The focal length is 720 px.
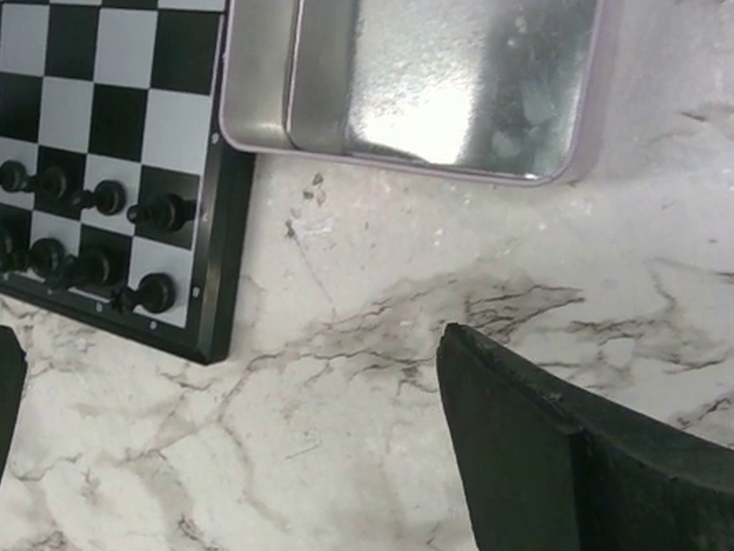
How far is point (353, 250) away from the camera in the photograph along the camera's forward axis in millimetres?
282

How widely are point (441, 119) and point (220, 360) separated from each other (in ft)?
0.440

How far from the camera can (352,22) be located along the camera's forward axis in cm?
26.9

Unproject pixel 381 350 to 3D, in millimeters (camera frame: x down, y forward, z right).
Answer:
(29, 283, 5)

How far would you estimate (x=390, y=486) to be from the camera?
0.288 m

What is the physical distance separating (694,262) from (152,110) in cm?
20.6

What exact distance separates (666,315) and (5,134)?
291 mm

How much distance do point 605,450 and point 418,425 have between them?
197mm

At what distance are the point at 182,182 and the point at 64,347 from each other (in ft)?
0.403

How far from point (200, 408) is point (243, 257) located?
0.073m

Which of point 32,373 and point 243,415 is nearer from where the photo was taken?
point 243,415

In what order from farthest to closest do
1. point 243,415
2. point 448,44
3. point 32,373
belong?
1. point 32,373
2. point 243,415
3. point 448,44

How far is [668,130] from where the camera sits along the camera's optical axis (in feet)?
0.779

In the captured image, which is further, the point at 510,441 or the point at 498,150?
the point at 498,150

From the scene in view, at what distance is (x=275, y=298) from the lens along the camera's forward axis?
29.8 cm

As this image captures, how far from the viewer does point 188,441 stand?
1.064 ft

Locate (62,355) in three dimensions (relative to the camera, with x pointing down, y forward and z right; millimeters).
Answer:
(41, 350, -154)

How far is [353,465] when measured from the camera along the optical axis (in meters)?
0.293

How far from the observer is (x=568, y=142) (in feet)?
0.803

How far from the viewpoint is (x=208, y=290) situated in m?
0.291

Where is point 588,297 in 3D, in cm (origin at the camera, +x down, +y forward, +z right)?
(0.7, 25.2, 7.1)

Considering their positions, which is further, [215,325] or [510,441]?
[215,325]

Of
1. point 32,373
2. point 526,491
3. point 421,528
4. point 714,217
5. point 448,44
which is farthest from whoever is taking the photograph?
point 32,373
